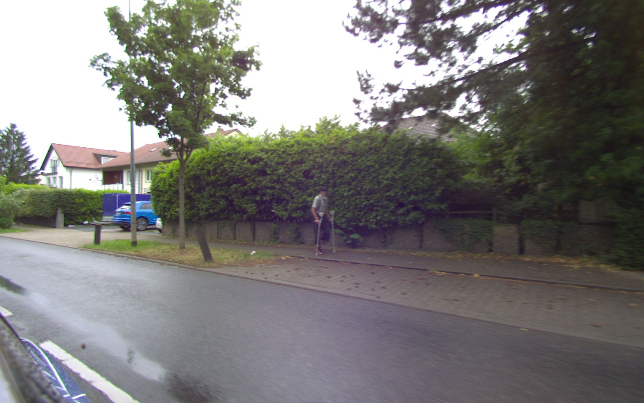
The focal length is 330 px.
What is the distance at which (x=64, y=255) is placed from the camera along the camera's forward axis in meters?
10.2

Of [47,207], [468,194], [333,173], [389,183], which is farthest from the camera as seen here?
[47,207]

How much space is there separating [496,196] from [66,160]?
58.3m

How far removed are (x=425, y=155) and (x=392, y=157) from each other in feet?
2.56

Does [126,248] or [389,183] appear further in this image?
[126,248]

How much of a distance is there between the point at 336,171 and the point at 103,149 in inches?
2357

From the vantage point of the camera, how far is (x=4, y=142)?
5282 cm

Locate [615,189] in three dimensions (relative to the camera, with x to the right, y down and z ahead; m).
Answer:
(5.56, -0.20, 6.24)

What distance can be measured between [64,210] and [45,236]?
6977mm

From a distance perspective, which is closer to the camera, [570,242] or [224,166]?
[570,242]

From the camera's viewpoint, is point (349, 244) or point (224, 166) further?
point (224, 166)

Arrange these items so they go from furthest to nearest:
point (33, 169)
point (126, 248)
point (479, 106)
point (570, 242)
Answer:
point (33, 169)
point (126, 248)
point (570, 242)
point (479, 106)

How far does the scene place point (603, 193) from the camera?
6137 mm

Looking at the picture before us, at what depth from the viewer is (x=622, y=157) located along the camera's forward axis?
6.39 meters

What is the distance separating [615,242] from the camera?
625 centimetres

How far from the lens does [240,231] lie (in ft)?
39.8

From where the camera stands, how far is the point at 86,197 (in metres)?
23.6

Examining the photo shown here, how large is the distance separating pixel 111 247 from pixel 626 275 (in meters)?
13.1

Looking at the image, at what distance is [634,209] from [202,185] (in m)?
12.5

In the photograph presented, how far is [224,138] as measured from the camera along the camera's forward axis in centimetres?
1351

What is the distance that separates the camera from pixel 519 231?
719 cm

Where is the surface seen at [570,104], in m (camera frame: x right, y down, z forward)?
(4.91, -1.81, 6.49)

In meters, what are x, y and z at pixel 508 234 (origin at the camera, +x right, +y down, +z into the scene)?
(4.17, 0.72, 7.29)
